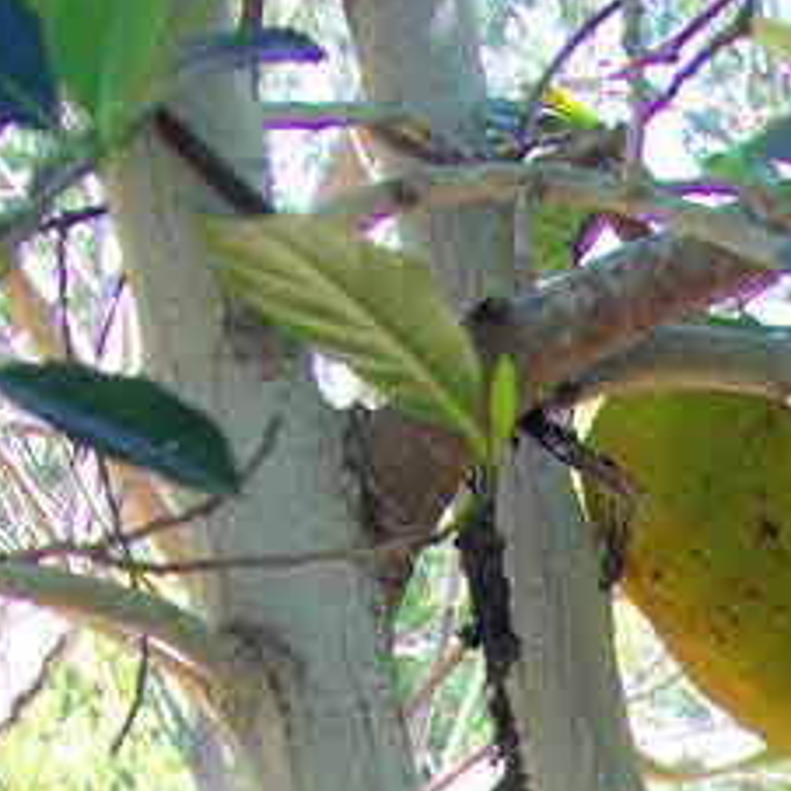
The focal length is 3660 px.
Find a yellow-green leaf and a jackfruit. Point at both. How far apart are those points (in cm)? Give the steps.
Yellow-green leaf: at (358, 313), depth ≈ 164.8 cm
Jackfruit: at (778, 575), depth ≈ 242.0 cm
Offset in the image plane ≈ 25.3 cm
Depth offset = 242.0 - 164.8 = 77.2 cm
Distance = √(offset in the image plane² + depth offset²) = √(25.3² + 77.2²) = 81.2 cm
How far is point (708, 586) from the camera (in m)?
2.393
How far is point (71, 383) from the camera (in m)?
1.592
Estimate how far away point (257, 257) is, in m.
1.614
